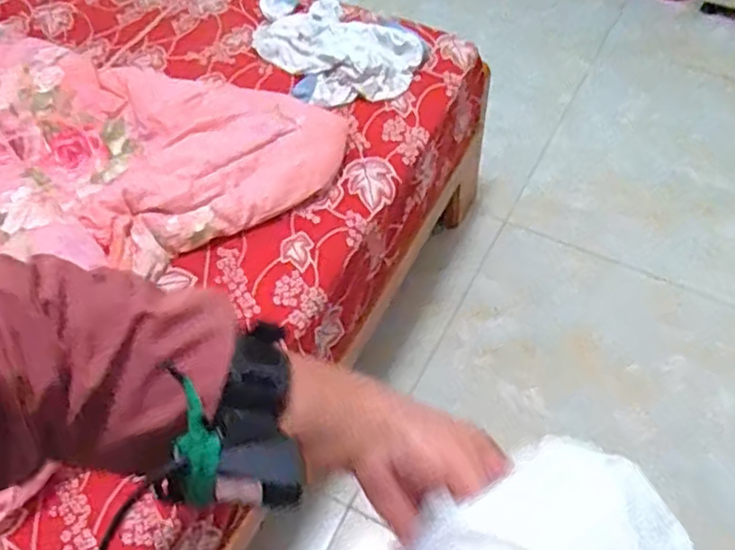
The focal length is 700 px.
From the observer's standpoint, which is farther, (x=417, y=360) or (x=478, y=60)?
(x=417, y=360)

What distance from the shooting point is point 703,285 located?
1.703m

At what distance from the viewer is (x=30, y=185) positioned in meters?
1.077

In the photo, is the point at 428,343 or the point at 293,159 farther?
the point at 428,343

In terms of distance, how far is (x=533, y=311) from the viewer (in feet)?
5.305

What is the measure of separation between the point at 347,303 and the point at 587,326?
2.147 ft

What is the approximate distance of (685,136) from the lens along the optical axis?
203.5cm

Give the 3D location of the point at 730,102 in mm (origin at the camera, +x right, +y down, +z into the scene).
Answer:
(1110, -528, 2133)

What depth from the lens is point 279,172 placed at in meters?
1.175

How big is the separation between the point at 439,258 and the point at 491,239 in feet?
0.459

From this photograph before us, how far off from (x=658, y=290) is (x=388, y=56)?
32.72 inches

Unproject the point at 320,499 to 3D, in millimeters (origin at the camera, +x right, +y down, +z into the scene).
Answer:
(-94, 449, 1413)

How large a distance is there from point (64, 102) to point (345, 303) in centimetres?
62.8

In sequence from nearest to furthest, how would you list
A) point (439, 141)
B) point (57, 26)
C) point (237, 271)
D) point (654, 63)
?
1. point (237, 271)
2. point (439, 141)
3. point (57, 26)
4. point (654, 63)

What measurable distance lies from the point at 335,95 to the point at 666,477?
1.010 m

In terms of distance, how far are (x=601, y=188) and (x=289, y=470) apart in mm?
1708

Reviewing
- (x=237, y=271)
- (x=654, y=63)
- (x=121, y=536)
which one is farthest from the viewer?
(x=654, y=63)

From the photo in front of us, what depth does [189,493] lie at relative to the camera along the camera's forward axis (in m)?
0.373

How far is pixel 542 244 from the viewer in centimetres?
169.7

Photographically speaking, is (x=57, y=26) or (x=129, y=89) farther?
(x=57, y=26)

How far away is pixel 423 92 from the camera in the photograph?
1.382 meters

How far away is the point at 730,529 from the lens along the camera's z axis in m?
1.377

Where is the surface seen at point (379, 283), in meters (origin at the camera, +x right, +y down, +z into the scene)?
(0.022, 0.016, 1.341)
